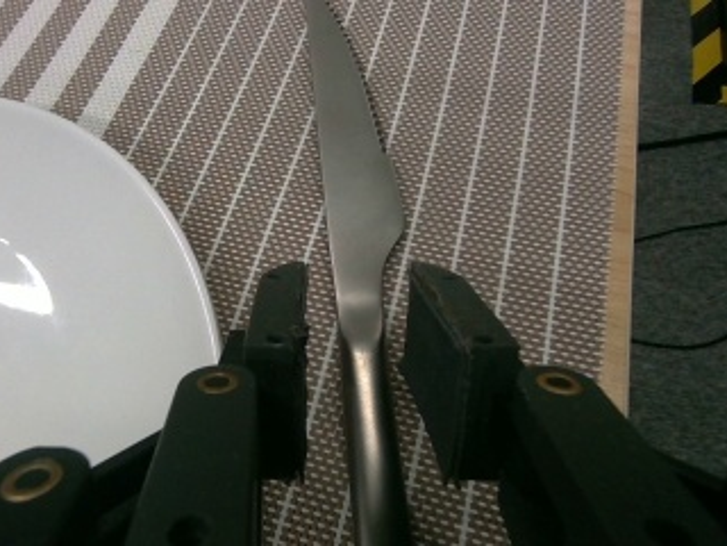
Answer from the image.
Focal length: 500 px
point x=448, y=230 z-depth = 13.8 centimeters.
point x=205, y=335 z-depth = 10.5 centimeters.
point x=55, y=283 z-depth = 12.0 centimeters.
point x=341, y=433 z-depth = 9.6 centimeters.
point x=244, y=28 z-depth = 16.7 centimeters.
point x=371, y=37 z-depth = 16.6 centimeters.
